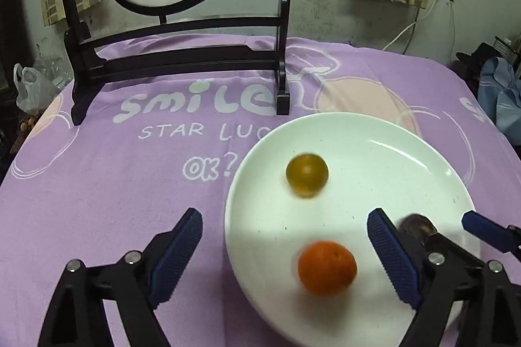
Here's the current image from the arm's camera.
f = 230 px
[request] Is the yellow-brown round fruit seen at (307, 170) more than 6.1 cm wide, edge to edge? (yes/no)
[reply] no
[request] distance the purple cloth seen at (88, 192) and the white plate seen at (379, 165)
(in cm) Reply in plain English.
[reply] approx 33.3 cm
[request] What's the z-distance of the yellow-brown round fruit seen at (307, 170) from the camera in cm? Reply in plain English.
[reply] It's roughly 19.7 cm from the lens.
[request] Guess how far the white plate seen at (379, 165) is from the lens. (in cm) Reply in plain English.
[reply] Maybe 25.0 cm.
